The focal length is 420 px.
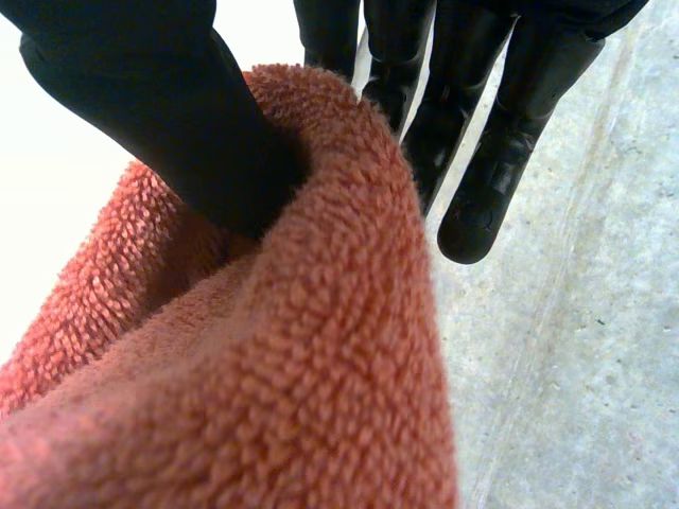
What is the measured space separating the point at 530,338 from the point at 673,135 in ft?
1.17

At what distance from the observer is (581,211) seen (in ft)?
2.11

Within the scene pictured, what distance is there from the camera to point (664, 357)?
0.55 m

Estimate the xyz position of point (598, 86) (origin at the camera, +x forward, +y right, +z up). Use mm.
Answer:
(659, 419, 262)

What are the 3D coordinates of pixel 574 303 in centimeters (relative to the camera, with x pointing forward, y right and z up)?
(62.3, 35.8, -7.9)

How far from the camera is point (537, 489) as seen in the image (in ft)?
1.97

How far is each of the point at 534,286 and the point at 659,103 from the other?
1.054ft

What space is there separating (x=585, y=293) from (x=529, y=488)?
29.8 cm

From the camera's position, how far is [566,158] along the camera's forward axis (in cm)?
67.1

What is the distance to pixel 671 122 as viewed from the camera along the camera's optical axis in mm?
595

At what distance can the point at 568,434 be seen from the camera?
0.59 m

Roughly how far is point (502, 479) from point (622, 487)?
0.507ft

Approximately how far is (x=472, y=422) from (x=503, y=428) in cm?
4.8

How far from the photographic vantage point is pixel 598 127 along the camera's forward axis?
0.65 metres

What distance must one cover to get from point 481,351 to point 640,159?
0.38 m

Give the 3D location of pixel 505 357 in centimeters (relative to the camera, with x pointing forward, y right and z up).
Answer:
(66.6, 27.2, -17.1)

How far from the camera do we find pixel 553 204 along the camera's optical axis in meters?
0.67

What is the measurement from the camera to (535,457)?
0.61m
